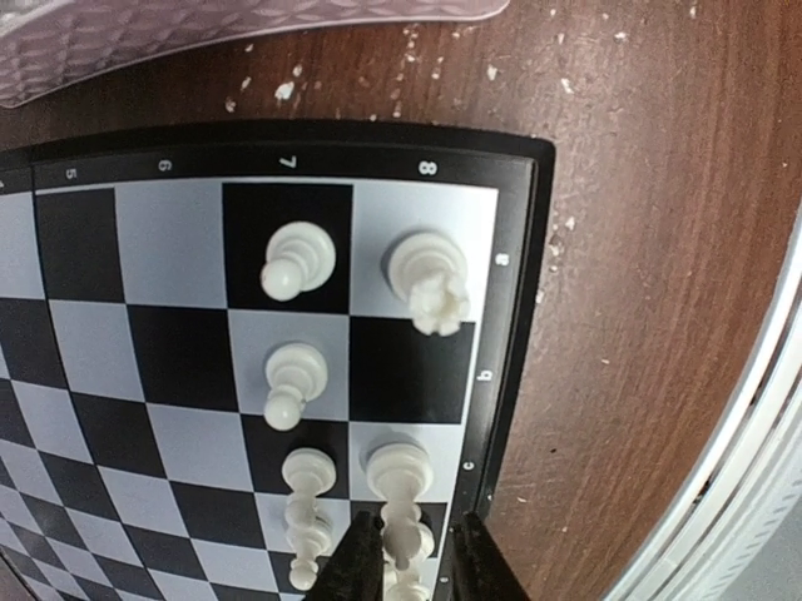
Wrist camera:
**Question:** Advance the TCP 0.031 m along its approach direction: would it remain short of the board seen at column 143, row 488? Return JSON.
**Answer:** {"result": false}

**Question:** Advance the TCP 0.02 m along its approach direction: would it remain short of the white pawn seen at column 288, row 266? Return JSON.
**Answer:** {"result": false}

**Question:** Does the board seen at column 143, row 488 appear on the left or right relative to the tool tip? Return JSON.
**Answer:** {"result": "left"}

**Question:** Determine the lateral and vertical displacement of the end effector required to align it with the white pawn seen at column 288, row 266 in the end effector's frame. In metres, please. Return JSON. Use signs: + is left and down.
**Answer:** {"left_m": 0.02, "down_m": -0.06}

